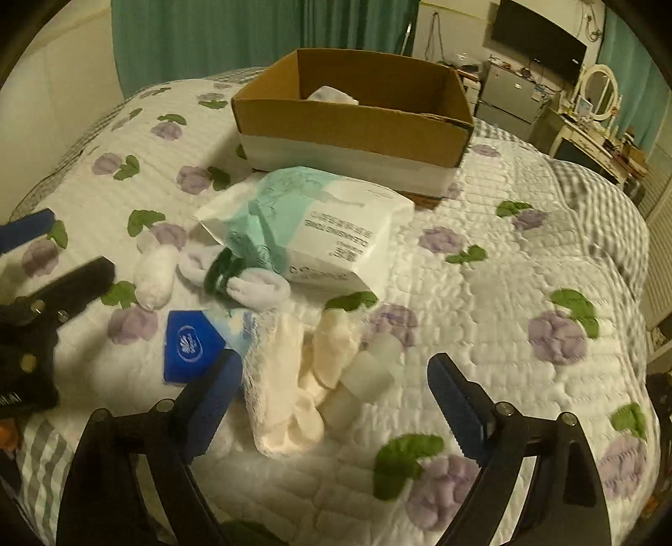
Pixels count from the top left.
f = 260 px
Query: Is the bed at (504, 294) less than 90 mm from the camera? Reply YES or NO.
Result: NO
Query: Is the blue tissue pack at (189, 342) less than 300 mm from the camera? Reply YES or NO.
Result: YES
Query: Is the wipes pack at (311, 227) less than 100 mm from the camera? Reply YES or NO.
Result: NO
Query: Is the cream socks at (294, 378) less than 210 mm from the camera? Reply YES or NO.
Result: YES
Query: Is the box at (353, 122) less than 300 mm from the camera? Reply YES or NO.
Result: YES
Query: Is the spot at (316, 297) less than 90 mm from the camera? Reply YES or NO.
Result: NO
